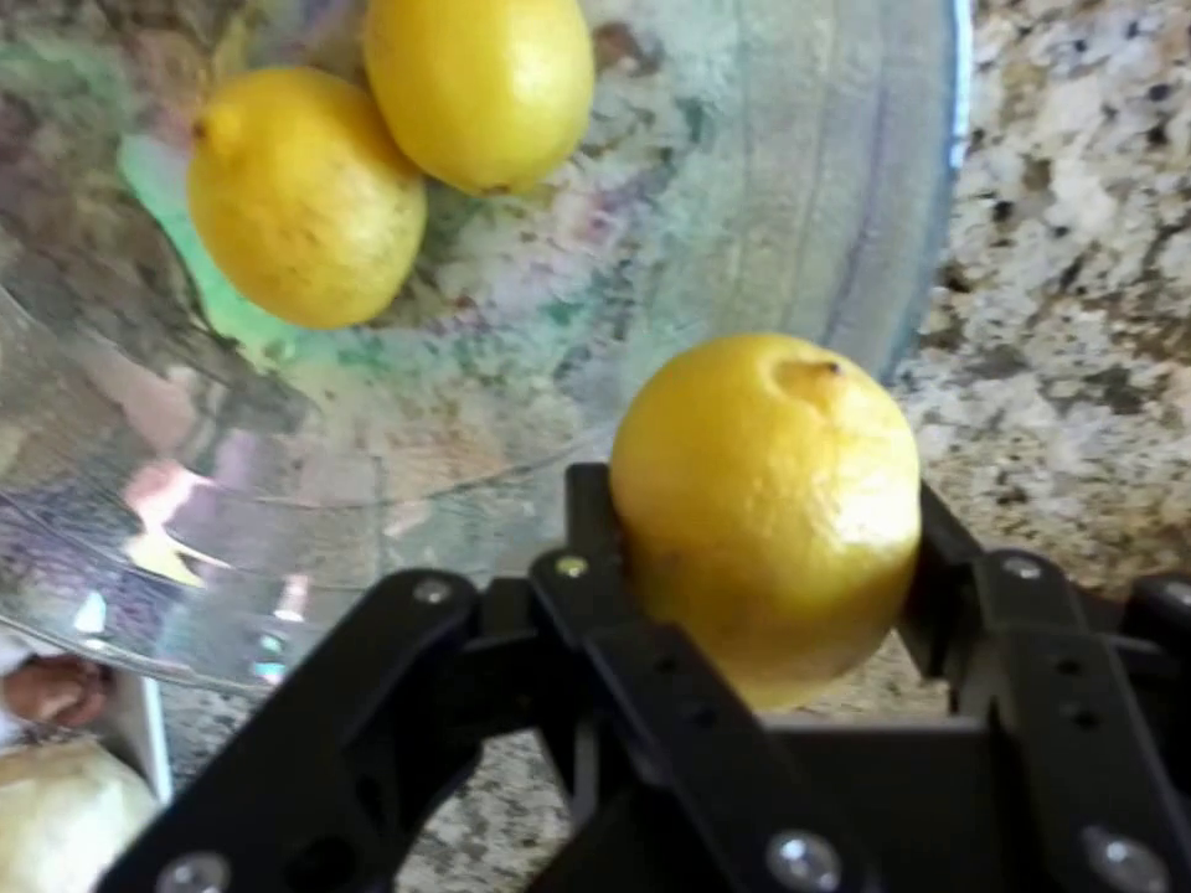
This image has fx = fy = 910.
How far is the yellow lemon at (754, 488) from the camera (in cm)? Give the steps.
Actual size ≈ 5.3 cm
Edges: (645, 385), (896, 623)
Apparent size = sqrt((896 - 645)^2 + (623 - 385)^2) = 346 px
Depth = focal length * actual size / apparent size = 910 * 5.3 / 346 = 13.9 cm
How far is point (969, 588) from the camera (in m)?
0.13
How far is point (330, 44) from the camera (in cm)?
26.7
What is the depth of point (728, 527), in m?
0.13
